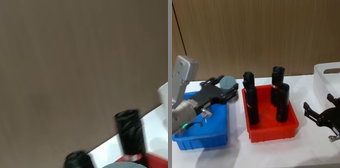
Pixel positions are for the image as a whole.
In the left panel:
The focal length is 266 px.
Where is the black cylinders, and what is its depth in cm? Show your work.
Position in the image: (130, 131)
Endpoints: (120, 141), (143, 136)
Size in pixels = √((143 - 120)² + (141 - 136)²) = 24 px
True size ≈ 4.0 cm
Distance = focal length × true size / size in pixels = 266 × 4.0 / 24 = 44.3 cm
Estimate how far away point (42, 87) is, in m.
0.533
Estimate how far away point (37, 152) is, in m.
0.558
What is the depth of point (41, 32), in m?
0.505
